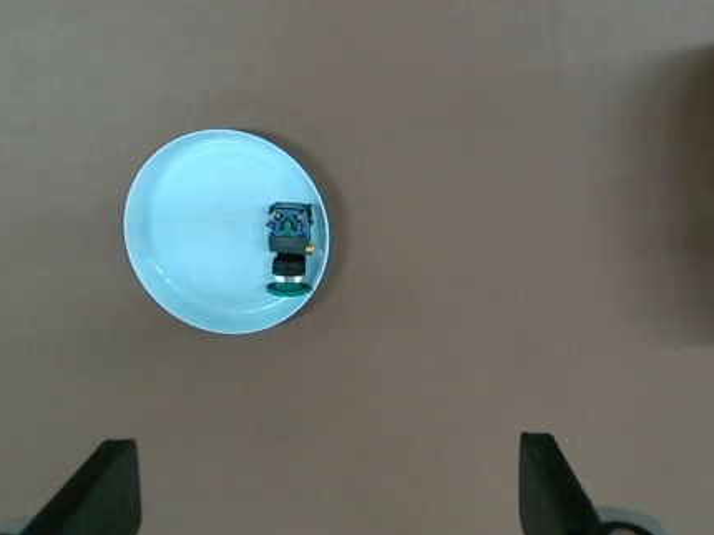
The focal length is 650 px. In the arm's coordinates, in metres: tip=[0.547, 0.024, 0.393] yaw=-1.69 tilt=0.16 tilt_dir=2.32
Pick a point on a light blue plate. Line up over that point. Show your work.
Light blue plate: pixel (205, 191)
Going straight down, the gripper lands at: (411, 175)
Offset right in the image ≈ -0.185 m
Offset up in the image ≈ -0.013 m
Image right, in the arm's axes = (cos(yaw), sin(yaw)) = (cos(-1.69), sin(-1.69)) = (-0.119, -0.993)
Image up, in the arm's axes = (-sin(yaw), cos(yaw)) = (0.993, -0.119)
Move = offset right × image right + offset up × image up = -0.185 × (-0.119, -0.993) + (-0.013) × (0.993, -0.119) = (0.009, 0.185) m
Target = tip + move = (0.547, 0.024) + (0.009, 0.185) = (0.556, 0.209) m
Length of the move = √(0.009² + 0.185²) = 0.185 m
Lined up to begin with (within 0.02 m)? 0.185 ≥ 0.02, so no
